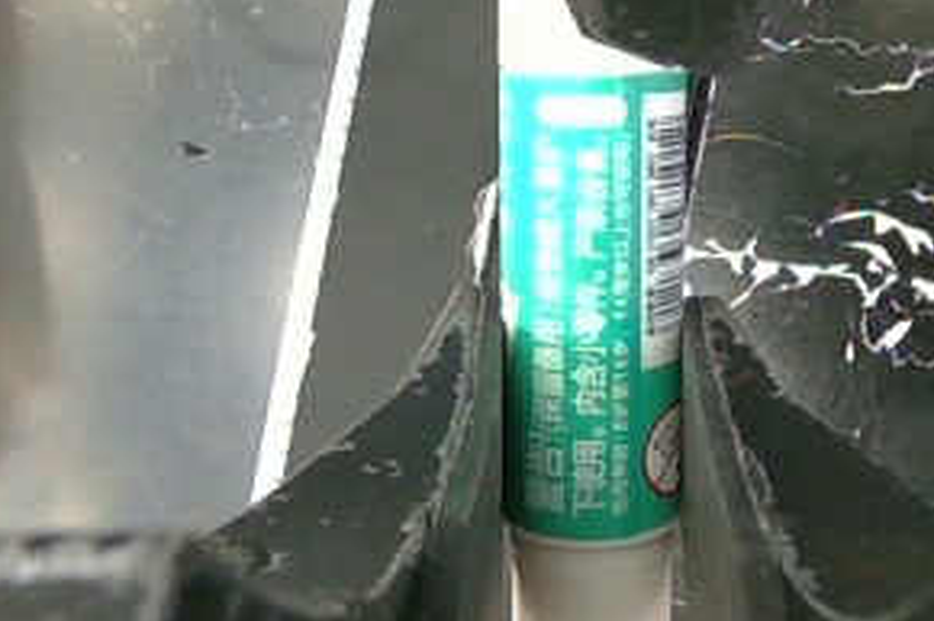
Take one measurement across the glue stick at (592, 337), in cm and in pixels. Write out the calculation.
True span: about 1.7 cm
Edge pixels: (507, 337), (677, 337)
Span in pixels = 677 - 507 = 170 px
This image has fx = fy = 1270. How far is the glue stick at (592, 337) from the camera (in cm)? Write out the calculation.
Depth = focal length * true span / span in pixels = 1270 * 1.7 / 170 = 12.7 cm
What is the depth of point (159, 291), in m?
0.470
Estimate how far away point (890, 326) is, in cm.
43.2
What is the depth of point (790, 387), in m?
0.436
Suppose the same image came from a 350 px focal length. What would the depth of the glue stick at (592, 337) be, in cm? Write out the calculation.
Depth = focal length * true span / span in pixels = 350 * 1.7 / 170 = 3.5 cm
